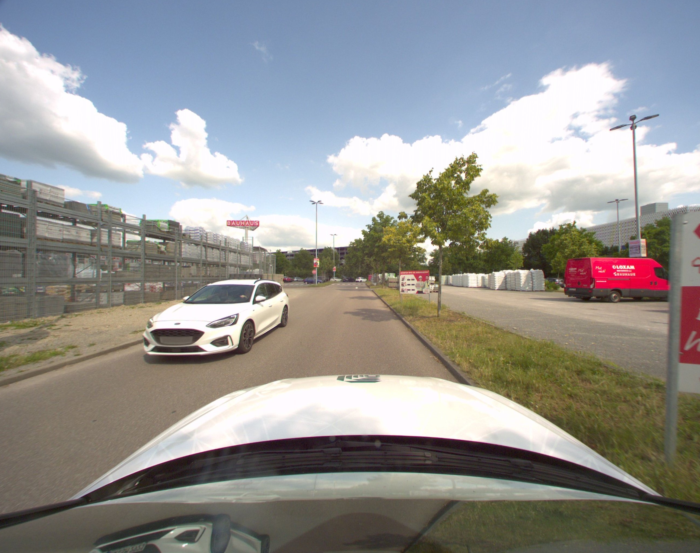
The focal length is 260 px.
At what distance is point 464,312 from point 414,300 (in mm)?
4150

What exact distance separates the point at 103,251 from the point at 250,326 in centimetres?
1029

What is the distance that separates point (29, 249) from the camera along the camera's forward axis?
846 centimetres

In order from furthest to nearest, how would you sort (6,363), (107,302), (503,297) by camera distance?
(503,297) > (107,302) > (6,363)

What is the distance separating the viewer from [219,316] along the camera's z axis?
5.15m

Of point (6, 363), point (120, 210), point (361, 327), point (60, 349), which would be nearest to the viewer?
point (6, 363)

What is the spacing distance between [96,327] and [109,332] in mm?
1081

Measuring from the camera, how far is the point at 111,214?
1119 centimetres

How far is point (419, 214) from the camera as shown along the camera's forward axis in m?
8.12

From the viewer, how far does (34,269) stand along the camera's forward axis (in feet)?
29.8

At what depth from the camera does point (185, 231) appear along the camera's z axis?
18339mm

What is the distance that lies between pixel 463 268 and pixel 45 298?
48.1m

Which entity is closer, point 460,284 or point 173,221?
point 173,221

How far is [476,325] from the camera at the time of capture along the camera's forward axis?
662cm

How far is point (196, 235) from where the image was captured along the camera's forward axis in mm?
18289

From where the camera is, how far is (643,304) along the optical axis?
1392 cm

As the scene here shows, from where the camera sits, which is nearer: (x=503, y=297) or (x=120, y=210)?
(x=120, y=210)

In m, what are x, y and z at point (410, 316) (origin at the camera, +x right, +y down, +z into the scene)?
(2.08, 1.33, 8.95)

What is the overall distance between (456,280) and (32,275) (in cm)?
4184

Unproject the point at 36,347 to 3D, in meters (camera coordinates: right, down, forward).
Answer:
(-6.49, 1.46, 5.60)

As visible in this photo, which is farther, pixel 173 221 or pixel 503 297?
pixel 503 297

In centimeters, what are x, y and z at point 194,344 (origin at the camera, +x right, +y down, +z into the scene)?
(-291, 125, 500)

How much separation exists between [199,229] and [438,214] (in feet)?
55.6
